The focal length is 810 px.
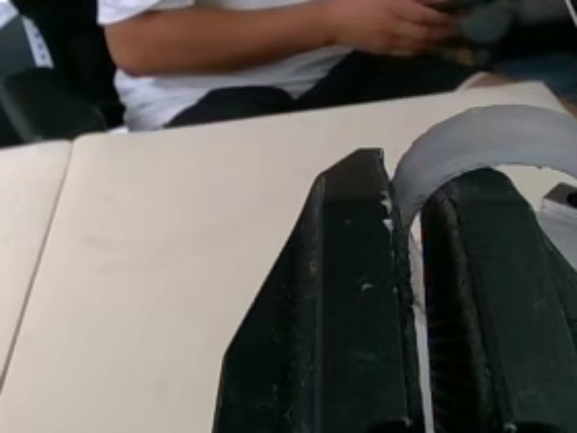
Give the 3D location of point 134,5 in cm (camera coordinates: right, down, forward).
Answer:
(-17.5, -24.2, 91.2)

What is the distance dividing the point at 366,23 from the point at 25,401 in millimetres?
656

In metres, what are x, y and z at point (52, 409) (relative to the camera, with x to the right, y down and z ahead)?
(-0.112, 0.091, 0.403)

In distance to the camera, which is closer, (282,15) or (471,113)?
(471,113)

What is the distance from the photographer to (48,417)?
1.307 feet

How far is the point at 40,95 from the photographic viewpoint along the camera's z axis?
96.0 cm

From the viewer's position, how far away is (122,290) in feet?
1.56

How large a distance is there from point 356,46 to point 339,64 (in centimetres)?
6.4

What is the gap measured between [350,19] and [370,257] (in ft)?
2.95

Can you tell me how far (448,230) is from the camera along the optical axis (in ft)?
0.26

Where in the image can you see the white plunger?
(516, 159)

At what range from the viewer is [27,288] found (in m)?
0.48

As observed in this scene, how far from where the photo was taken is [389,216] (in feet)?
0.25

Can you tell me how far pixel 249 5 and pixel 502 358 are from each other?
936 millimetres

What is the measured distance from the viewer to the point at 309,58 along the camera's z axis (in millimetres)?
1008

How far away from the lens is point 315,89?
1.01 m
